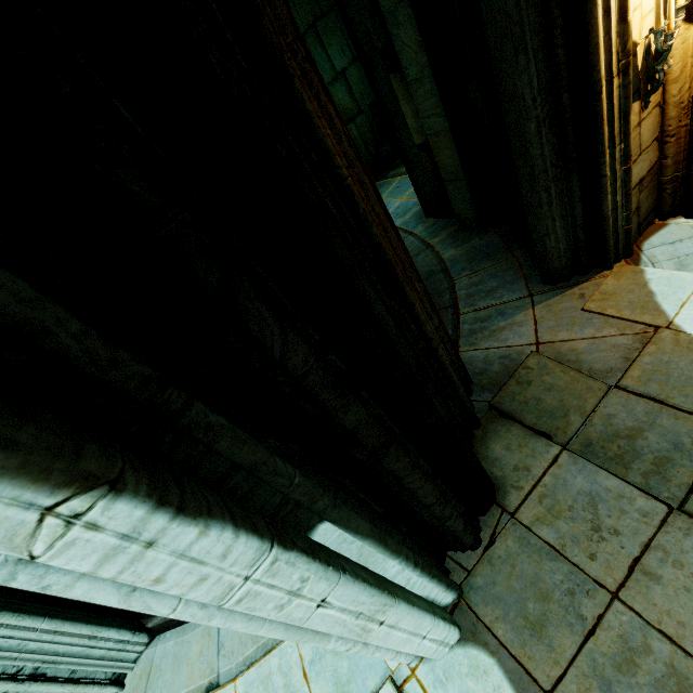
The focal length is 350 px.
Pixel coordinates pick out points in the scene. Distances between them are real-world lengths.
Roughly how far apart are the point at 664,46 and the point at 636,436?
3353mm

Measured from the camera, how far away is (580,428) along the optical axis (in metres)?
3.25

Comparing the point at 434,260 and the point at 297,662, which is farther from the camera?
the point at 434,260

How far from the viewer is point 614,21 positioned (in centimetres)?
273

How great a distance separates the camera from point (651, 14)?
2965 millimetres

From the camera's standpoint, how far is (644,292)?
375cm

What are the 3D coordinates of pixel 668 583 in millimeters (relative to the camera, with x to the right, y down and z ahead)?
(2192, 1610, 2357)

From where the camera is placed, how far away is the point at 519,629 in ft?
8.47

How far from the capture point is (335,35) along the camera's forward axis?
8.59 metres

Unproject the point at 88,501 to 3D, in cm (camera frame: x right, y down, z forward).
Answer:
(-66, 40, 88)

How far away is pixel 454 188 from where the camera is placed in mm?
5879

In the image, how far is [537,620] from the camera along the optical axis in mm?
2562

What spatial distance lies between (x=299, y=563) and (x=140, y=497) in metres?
0.75

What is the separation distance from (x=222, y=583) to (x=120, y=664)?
14.4 feet

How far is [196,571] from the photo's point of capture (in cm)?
114

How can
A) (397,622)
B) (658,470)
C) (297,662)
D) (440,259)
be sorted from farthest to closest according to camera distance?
(440,259) > (297,662) > (658,470) > (397,622)

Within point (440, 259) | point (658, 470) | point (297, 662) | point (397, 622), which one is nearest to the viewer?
point (397, 622)

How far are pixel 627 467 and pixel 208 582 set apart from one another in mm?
3280

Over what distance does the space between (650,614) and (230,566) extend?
286cm

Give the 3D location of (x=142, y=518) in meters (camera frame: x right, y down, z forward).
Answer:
(-0.58, 0.48, 0.98)

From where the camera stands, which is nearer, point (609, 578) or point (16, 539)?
point (16, 539)

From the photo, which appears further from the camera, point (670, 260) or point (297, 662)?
point (670, 260)

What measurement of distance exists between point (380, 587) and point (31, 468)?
180cm
